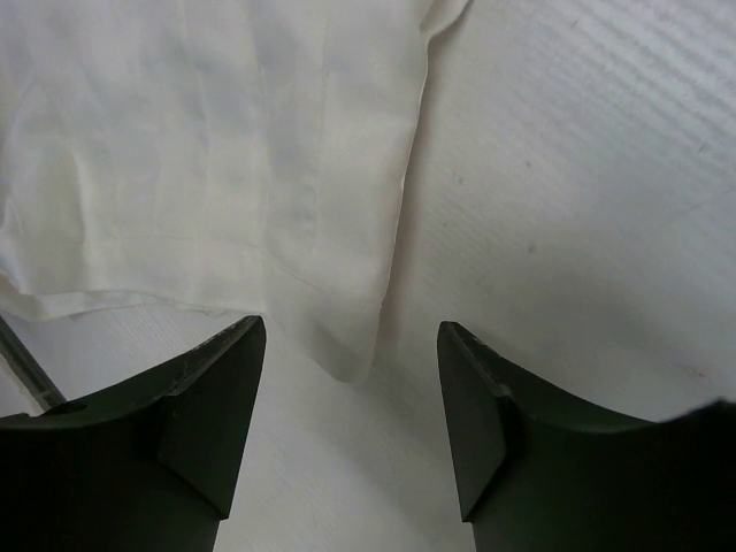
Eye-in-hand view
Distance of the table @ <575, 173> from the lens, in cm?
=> 14.9cm.
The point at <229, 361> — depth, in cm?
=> 11.8cm.
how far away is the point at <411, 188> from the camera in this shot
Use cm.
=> 17.8cm.
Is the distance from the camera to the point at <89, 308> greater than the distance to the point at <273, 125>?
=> Yes.
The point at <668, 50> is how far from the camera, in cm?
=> 13.1cm.
